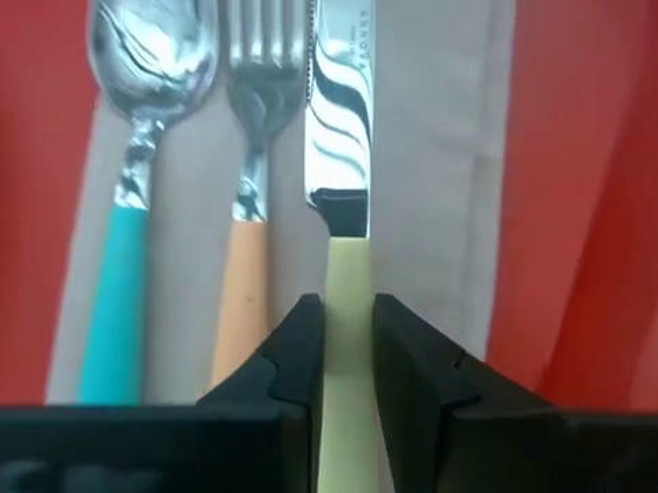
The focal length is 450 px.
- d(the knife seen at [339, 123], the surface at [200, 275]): 60 mm
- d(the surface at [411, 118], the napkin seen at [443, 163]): 16 mm
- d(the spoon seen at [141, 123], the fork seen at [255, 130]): 37 mm
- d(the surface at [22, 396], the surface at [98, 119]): 93 mm
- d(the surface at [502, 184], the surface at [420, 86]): 37 mm
